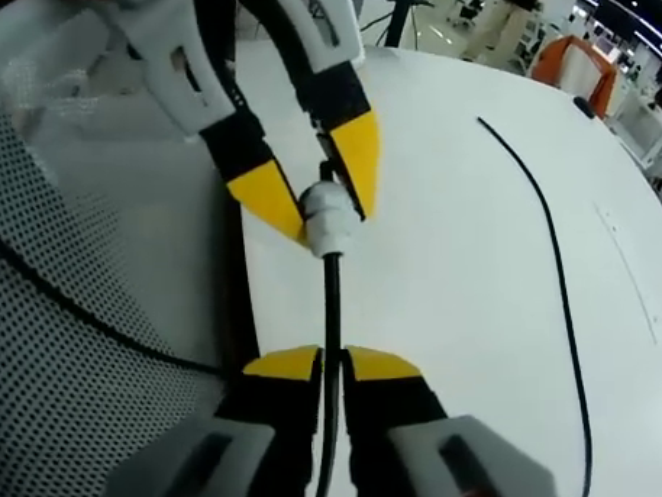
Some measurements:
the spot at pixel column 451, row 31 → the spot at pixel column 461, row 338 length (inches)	188.3
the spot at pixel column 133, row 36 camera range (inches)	2.7
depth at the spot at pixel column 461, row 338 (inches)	9.5
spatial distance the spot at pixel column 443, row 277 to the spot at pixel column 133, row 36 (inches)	11.1
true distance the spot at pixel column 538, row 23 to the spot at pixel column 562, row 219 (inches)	150.2
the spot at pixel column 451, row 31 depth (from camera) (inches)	133.2
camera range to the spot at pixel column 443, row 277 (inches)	10.6
